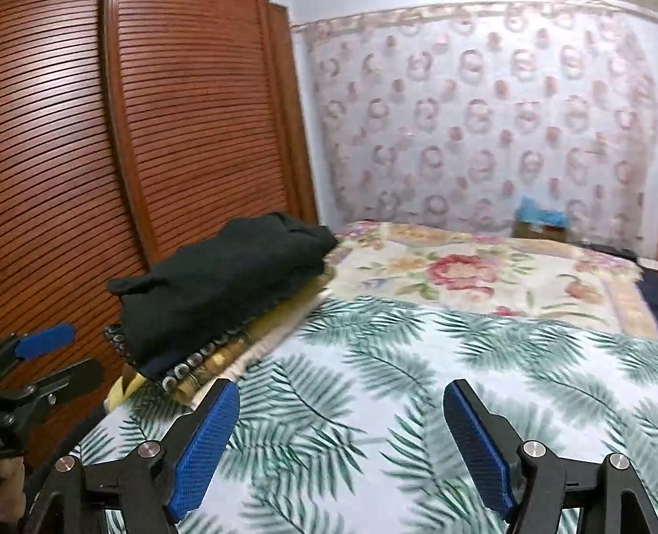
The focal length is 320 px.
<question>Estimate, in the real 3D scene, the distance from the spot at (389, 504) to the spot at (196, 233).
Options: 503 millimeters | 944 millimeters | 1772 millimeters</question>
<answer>944 millimeters</answer>
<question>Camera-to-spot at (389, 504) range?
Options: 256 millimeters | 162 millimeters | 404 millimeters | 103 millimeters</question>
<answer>162 millimeters</answer>
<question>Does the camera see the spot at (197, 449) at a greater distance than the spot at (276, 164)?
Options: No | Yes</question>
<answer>No</answer>
